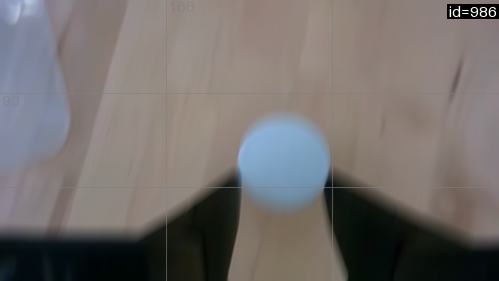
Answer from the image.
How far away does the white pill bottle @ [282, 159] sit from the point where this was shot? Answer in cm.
10.0
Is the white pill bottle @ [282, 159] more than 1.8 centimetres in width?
yep
